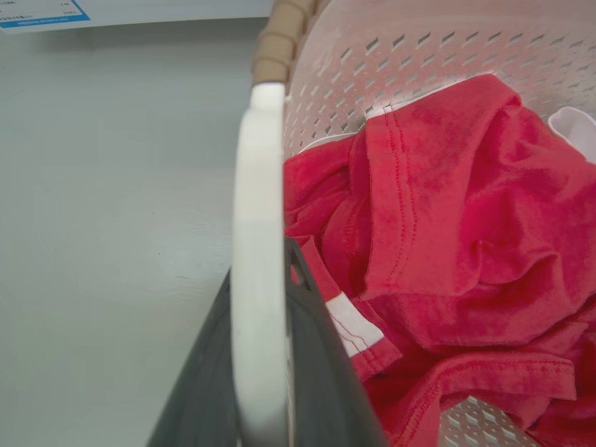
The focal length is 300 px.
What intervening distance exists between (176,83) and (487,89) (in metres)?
0.213

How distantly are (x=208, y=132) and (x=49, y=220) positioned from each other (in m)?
0.142

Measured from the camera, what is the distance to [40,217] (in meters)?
0.212

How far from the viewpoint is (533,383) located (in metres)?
0.140

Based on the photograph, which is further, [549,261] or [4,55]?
[4,55]

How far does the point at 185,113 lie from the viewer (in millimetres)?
238

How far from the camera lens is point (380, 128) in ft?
0.524

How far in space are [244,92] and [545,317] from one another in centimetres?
23.9

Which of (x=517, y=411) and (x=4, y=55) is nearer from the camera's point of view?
(x=517, y=411)

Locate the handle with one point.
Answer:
(255, 186)

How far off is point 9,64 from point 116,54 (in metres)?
0.086

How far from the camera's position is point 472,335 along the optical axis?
16.0 cm

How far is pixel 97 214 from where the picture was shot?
22.0 cm

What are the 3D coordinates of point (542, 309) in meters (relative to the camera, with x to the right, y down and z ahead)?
(0.112, 0.040, 0.144)

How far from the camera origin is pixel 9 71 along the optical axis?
0.703 feet

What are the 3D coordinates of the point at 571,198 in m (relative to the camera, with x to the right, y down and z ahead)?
(0.128, -0.011, 0.150)

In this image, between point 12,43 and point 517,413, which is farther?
point 12,43

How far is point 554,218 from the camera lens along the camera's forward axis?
0.501ft
